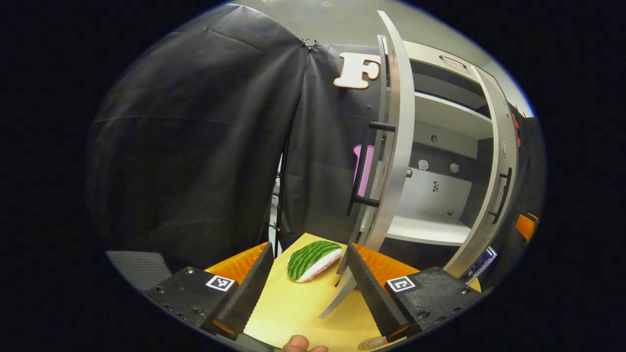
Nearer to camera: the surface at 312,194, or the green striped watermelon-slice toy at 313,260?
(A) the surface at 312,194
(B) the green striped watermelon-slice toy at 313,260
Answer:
(B)
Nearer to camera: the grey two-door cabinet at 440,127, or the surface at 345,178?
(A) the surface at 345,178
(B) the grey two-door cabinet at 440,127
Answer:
(B)
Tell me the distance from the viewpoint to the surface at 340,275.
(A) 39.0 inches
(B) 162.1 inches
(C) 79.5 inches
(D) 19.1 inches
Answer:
(D)
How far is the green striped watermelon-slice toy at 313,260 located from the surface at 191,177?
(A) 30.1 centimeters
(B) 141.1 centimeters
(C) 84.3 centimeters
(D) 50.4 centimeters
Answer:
(D)
